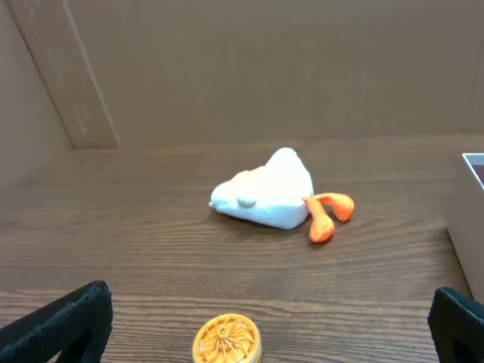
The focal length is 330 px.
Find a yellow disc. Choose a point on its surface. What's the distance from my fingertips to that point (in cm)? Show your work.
Where the fingertips would meet: at (270, 298), depth ≈ 9.5 cm
Yellow disc: at (228, 337), depth ≈ 24.6 cm
Forward = object depth - fingertip depth = 24.6 - 9.5 = 15.1 cm
Right of the fingertips ≈ -3.3 cm
Down from the fingertips ≈ 8.3 cm
Distance = √(forward² + right² + down²) = √(15.1² + (-3.3)² + 8.3²) = 17.5 cm
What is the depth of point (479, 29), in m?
0.49
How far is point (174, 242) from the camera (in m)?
0.39
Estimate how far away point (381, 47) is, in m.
0.52
